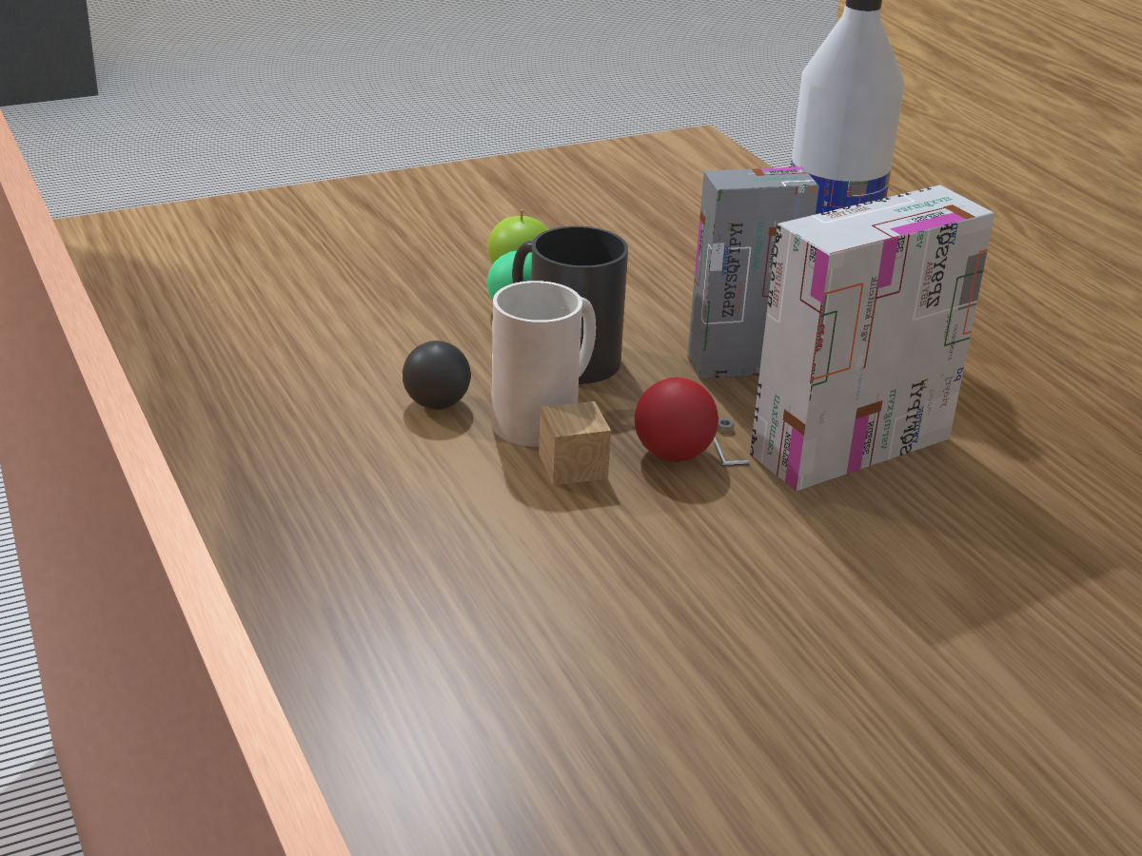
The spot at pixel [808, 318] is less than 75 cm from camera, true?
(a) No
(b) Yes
a
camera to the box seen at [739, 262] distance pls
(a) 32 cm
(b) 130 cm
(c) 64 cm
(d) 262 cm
b
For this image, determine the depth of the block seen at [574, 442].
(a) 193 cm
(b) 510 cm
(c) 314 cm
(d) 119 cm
d
